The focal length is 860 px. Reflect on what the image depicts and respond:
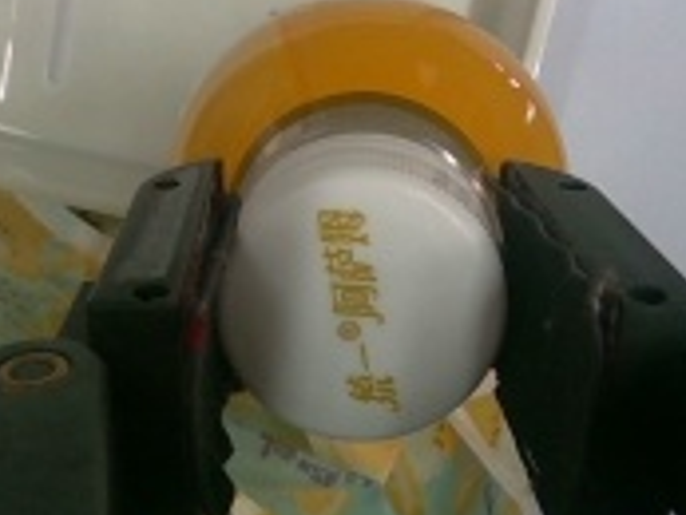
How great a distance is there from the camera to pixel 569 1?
250mm

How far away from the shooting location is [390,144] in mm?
96

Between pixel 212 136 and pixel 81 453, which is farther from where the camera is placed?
pixel 212 136

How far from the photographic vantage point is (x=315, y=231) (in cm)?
9.1

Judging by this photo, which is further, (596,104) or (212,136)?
(596,104)

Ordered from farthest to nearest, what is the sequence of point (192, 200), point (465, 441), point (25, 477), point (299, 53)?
point (465, 441), point (299, 53), point (192, 200), point (25, 477)

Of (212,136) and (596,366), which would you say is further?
(212,136)

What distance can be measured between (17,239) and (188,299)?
16.3 centimetres

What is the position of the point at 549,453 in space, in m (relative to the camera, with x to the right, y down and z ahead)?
(0.021, 0.020, 0.090)

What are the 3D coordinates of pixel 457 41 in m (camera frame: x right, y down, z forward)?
(0.017, -0.033, 0.130)

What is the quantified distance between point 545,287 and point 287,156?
0.102 ft

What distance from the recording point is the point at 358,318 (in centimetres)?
9.4

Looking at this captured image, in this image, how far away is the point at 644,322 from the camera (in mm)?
77

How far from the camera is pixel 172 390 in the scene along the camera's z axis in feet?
0.26

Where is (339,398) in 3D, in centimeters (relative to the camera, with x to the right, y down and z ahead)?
(-0.1, 1.5, 9.7)

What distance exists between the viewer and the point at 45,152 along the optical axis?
0.851ft

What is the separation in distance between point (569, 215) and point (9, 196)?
17.9 cm

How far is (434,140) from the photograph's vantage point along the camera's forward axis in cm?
10.7

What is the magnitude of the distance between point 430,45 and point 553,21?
139mm

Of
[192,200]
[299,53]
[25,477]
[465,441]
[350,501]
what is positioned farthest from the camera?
[465,441]

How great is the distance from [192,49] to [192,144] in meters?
0.12

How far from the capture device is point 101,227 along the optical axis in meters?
0.24

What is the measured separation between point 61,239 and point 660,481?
0.603 ft
